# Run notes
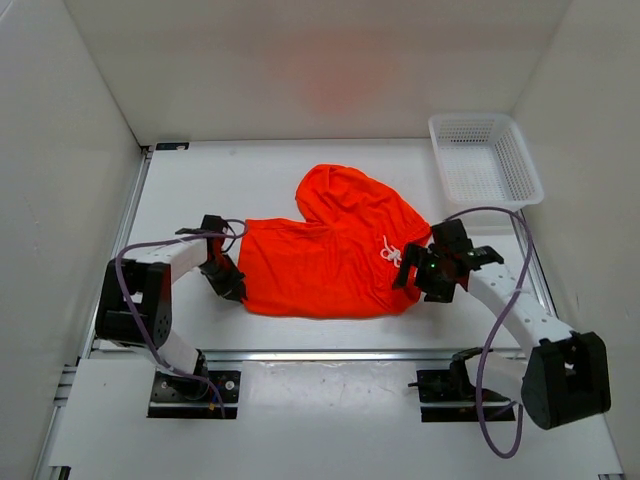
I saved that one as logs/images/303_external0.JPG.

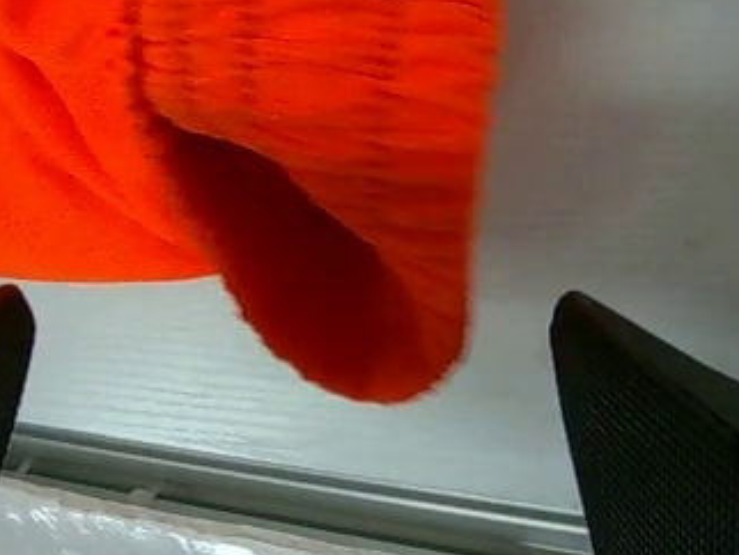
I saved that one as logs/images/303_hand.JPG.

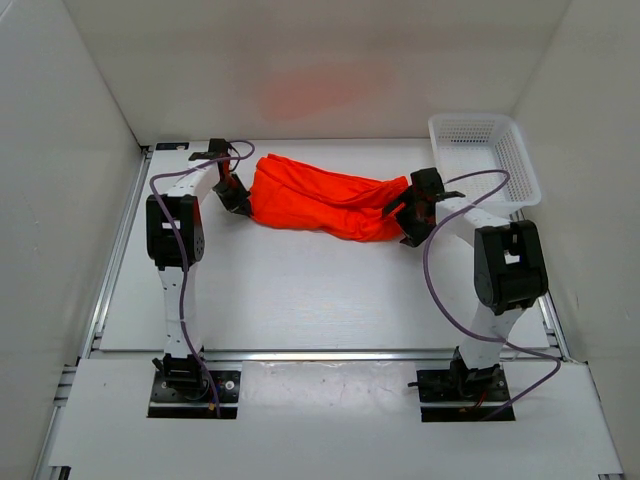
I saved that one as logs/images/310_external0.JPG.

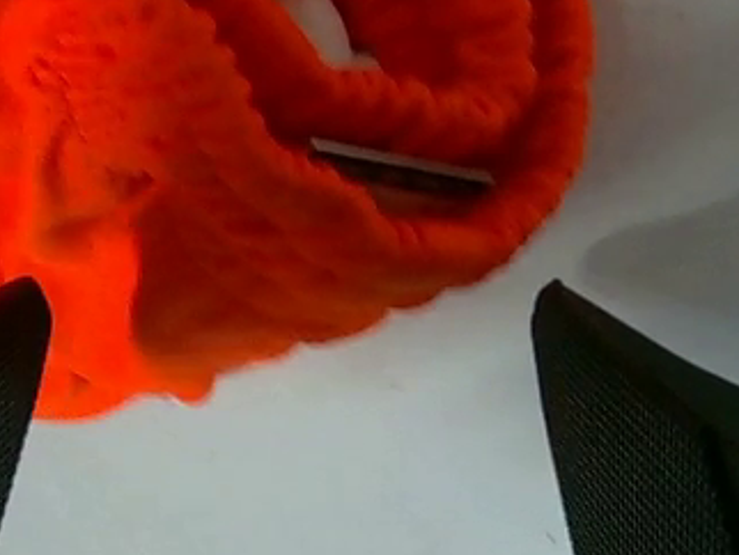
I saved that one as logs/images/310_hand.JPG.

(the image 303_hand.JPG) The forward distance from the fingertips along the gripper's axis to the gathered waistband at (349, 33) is 0.04 m.
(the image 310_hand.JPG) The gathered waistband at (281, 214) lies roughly 0.04 m from the fingertips.
